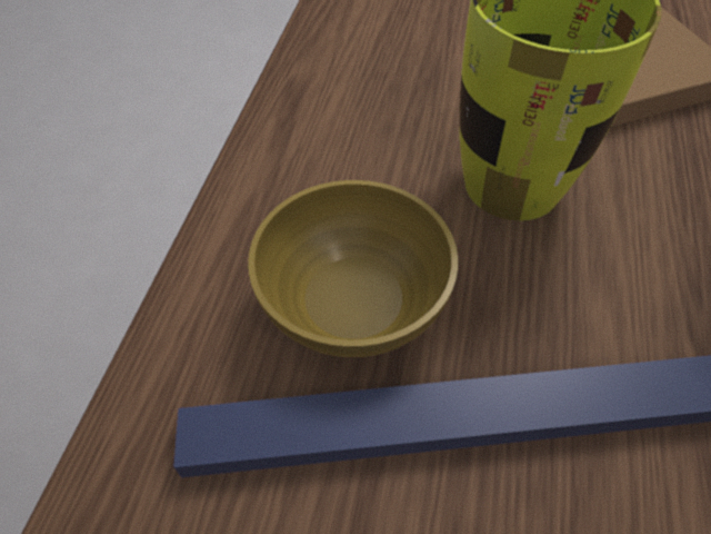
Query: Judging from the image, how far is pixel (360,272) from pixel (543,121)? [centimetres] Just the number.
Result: 13.0
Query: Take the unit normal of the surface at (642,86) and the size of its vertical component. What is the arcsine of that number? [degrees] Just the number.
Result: 90
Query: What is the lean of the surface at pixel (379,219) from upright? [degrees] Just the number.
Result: 32
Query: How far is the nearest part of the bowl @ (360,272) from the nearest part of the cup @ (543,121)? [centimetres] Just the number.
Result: 4.6
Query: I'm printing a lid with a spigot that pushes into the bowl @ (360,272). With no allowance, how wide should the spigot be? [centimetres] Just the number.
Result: 10.2
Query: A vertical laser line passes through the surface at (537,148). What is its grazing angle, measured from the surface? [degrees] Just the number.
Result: 5
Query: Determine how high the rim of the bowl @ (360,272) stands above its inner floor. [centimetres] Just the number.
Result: 3.9
